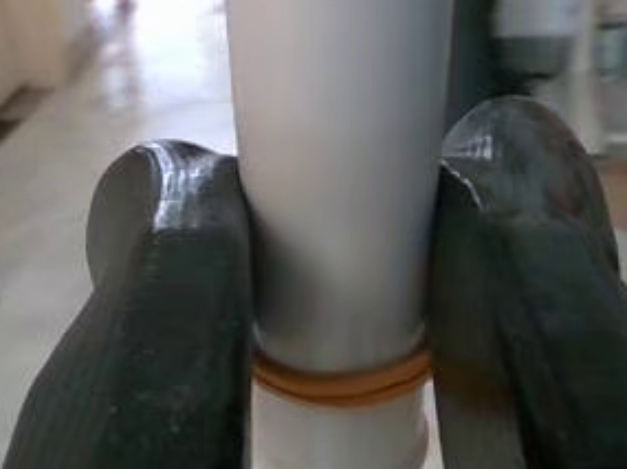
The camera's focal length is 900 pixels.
Estimate how far from the lens the surface at (265,291) is. Answer: 9.5 centimetres
How far is the surface at (344,104) from me, looking through this camera? Answer: 8.0 centimetres
what depth is the surface at (339,38) at Answer: 7.7 centimetres
What depth would a depth sensor at the camera report for the surface at (300,205)? Answer: 8.6 centimetres
